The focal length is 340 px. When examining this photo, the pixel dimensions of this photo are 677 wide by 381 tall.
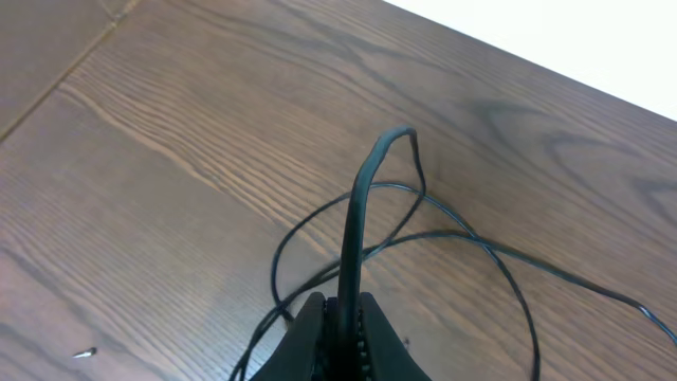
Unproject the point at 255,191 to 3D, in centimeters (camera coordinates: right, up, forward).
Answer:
(-10.2, 0.0, 41.0)

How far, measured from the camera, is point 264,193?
409 mm

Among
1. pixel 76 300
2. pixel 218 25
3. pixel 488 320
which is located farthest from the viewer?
pixel 218 25

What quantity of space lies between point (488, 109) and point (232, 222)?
342 mm

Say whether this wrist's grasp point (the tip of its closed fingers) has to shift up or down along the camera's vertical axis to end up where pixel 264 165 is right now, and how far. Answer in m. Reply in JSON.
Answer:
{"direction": "up", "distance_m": 0.065}

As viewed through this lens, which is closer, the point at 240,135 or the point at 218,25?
the point at 240,135

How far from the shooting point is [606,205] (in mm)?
383

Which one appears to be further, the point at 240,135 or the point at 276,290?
the point at 240,135

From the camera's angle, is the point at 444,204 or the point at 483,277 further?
the point at 444,204

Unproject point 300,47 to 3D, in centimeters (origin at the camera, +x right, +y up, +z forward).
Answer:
(-5.6, 19.9, 47.5)

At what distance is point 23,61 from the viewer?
0.44 m

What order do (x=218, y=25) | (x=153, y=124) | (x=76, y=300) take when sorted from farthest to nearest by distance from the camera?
1. (x=218, y=25)
2. (x=153, y=124)
3. (x=76, y=300)

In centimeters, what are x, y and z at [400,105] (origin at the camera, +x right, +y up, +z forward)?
(7.5, 10.9, 43.7)

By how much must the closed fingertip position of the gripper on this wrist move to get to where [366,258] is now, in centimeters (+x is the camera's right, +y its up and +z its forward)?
(2.9, -4.0, 28.1)

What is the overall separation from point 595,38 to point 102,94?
62.1cm

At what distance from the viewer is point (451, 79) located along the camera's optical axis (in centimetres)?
44.6

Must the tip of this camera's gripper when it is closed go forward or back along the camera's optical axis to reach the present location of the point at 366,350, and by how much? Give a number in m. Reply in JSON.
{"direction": "back", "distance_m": 0.028}

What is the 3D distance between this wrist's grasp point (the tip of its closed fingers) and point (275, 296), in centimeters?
29.5

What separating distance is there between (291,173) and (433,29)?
282 mm

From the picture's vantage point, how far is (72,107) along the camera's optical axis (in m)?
0.46

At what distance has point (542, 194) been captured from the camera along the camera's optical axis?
0.39 m

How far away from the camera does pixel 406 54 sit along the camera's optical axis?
0.46 meters

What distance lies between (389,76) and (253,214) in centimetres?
24.9

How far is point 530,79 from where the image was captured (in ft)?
1.44

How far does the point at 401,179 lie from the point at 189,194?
0.25 meters

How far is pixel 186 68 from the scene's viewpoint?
474mm

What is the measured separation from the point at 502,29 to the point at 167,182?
18.17 inches
